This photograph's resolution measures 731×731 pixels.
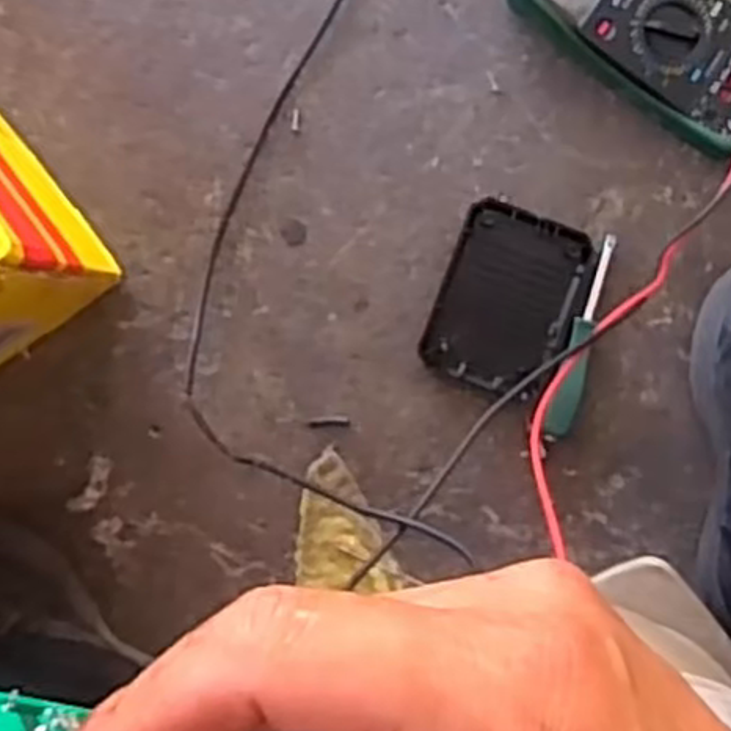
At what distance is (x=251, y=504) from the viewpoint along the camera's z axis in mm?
743

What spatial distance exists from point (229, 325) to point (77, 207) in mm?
129

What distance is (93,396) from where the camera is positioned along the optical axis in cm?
74.0

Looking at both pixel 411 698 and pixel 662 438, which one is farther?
pixel 662 438

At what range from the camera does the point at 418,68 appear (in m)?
0.72

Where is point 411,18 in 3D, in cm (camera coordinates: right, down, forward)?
(3.3, -24.5, 71.6)

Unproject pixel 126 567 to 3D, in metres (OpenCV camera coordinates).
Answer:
(-0.161, 0.138, 0.746)

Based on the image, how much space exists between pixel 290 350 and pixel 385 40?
228 millimetres

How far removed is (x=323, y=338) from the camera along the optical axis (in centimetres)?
73.4

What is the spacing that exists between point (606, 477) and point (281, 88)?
0.36 m

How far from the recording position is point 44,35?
0.73 m

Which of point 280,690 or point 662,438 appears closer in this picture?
point 280,690

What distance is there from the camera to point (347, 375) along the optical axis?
0.73 meters

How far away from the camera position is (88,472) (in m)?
0.74

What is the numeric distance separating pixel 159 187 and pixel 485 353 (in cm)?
25.4

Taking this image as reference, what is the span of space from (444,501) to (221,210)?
256 millimetres

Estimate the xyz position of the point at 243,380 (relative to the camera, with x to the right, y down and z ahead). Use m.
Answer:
(-0.083, 0.010, 0.738)

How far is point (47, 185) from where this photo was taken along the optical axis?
0.70m

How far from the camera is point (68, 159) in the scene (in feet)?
2.41

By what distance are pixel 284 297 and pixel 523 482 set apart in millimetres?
214
